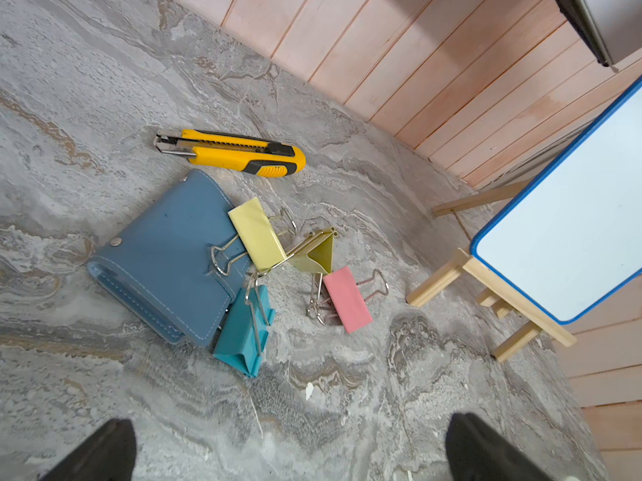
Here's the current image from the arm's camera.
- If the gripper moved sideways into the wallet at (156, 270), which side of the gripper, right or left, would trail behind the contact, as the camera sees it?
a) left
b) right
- b
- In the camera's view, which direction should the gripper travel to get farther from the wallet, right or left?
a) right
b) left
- a
